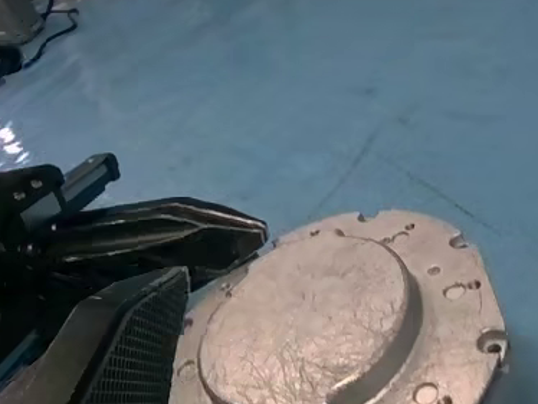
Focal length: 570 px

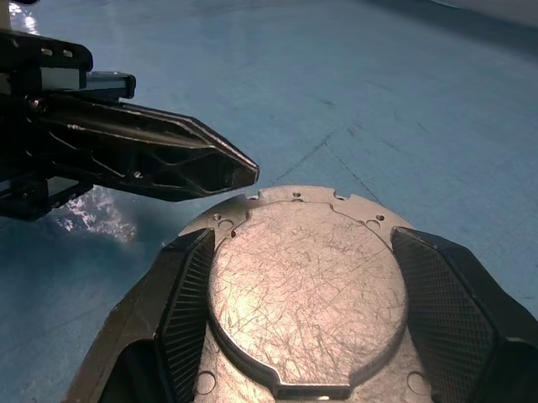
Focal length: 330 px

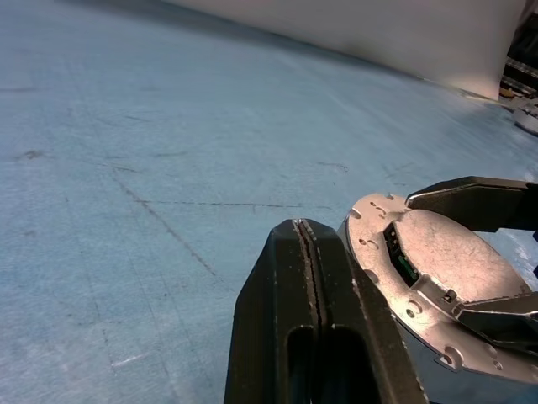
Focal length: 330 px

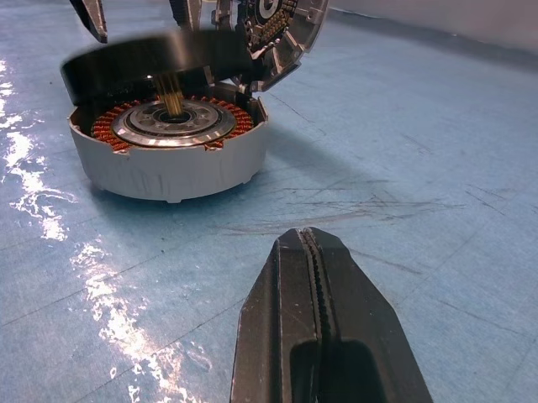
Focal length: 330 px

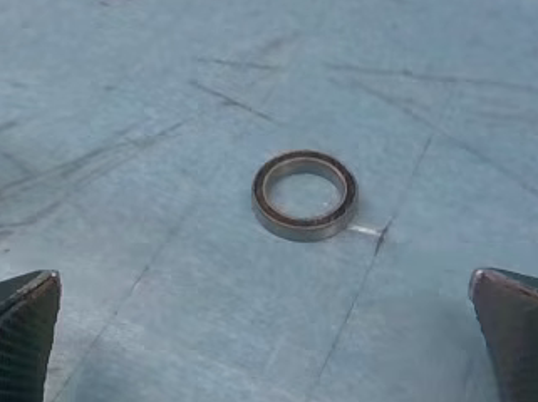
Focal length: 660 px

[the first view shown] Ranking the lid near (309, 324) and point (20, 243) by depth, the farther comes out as point (20, 243).
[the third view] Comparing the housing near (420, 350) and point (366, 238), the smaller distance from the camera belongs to the housing near (420, 350).
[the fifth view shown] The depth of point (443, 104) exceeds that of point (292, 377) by 0.043 m.
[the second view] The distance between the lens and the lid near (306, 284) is 0.091 m.
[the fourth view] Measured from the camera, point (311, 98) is 0.275 m away.
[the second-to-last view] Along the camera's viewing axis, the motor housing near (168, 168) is 0.133 m out.
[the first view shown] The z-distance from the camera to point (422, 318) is 0.129 m.
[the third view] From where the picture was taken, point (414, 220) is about 0.143 m away.
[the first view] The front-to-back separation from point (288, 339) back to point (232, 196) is 0.147 m.
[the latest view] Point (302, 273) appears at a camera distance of 0.124 m.
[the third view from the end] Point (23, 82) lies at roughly 0.206 m from the camera.
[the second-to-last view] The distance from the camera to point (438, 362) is 0.103 m.
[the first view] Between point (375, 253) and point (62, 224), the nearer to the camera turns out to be point (375, 253).
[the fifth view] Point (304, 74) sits 0.162 m from the camera.
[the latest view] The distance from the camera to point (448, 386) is 0.110 m.
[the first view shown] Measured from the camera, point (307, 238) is 0.162 m away.
